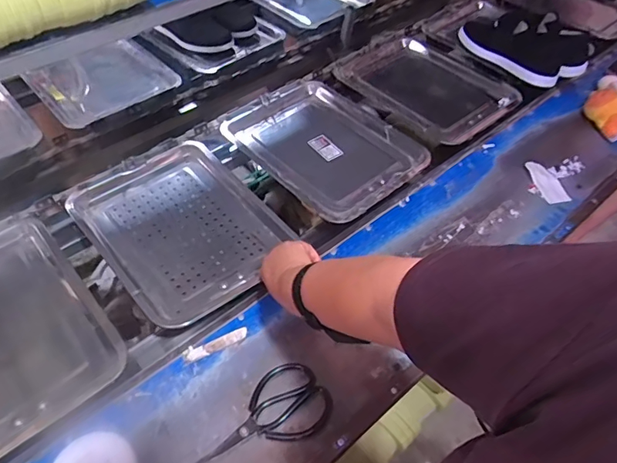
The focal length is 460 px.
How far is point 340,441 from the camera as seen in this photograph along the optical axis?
597mm

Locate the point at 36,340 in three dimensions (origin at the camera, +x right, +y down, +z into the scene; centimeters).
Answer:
(-38.5, 15.4, 65.1)

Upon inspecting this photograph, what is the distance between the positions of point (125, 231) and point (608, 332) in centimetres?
73.9

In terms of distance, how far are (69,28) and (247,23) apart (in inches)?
31.53

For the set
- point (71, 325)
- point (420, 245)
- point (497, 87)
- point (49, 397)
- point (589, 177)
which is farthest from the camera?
point (497, 87)

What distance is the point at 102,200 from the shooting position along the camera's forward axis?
0.814 meters

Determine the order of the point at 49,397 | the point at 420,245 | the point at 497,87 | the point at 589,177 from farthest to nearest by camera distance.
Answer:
the point at 497,87 > the point at 589,177 > the point at 420,245 > the point at 49,397

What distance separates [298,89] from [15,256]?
25.46 inches

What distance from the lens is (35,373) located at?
2.043ft

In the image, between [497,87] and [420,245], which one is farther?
[497,87]

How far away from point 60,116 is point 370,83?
68.4 cm

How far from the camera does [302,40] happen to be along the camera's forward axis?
1.248 metres

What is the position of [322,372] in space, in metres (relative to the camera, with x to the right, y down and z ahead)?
(0.021, 0.207, 0.677)

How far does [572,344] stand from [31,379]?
0.660 m

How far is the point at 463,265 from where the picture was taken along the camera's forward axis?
0.326m

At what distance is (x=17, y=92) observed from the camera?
3.355ft

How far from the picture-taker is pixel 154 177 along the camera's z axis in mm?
868

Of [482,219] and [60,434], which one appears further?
[482,219]

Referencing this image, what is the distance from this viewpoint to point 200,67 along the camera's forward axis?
1.110 m

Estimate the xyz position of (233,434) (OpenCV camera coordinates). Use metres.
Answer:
(-0.099, 0.267, 0.605)

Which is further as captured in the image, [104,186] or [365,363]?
[104,186]

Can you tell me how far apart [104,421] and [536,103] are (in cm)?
110.4

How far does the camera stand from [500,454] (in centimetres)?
21.8
